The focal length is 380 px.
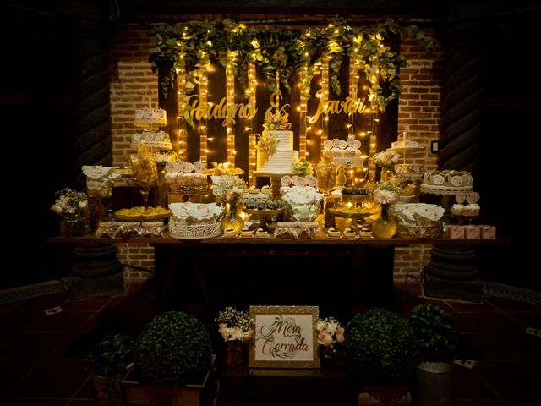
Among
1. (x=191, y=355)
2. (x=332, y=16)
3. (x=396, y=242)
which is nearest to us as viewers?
(x=191, y=355)

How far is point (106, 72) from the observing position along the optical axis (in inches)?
203

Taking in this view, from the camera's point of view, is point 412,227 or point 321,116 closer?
point 412,227

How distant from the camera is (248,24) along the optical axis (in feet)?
18.6

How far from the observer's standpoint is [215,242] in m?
3.37

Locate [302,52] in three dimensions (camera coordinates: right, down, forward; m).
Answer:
(0.44, -2.10, 5.27)

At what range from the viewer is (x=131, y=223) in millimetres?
3508

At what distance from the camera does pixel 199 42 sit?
5250 millimetres

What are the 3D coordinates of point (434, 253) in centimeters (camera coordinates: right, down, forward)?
(236, 72, 540)

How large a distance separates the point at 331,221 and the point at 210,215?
124 cm

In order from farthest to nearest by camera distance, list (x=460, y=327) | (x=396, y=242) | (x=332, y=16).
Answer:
(x=332, y=16), (x=460, y=327), (x=396, y=242)

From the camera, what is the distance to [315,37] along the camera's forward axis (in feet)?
17.1

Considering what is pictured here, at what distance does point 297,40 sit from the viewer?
5.21 m

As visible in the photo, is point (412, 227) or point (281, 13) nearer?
point (412, 227)

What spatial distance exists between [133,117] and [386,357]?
4.98 meters

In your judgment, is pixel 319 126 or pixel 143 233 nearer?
pixel 143 233

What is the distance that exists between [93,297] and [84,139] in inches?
85.1

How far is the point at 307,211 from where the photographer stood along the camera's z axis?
3518 millimetres

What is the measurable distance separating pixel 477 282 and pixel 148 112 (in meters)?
4.93

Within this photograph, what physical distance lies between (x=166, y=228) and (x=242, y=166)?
101 inches

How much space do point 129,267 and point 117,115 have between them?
93.7 inches

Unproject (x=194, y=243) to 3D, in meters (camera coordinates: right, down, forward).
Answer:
(-0.68, 0.36, 3.38)

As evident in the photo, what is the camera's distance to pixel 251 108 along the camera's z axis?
5918 millimetres
